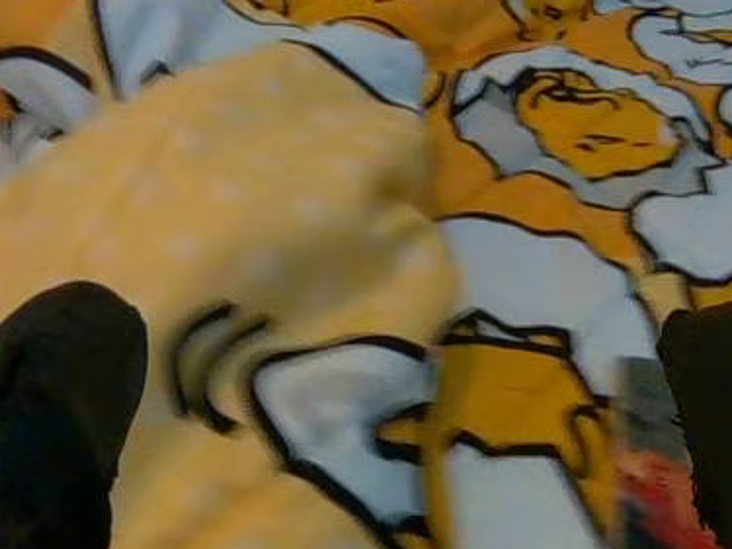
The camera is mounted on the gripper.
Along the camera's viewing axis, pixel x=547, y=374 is 0.322 metres out.
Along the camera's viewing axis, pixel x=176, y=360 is 0.223 metres out.
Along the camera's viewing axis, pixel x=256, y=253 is 0.245 metres out.
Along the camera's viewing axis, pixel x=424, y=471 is 0.249 metres out.
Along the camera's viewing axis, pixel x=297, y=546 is 0.208 metres out.
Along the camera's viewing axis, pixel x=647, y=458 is 0.294 metres out.
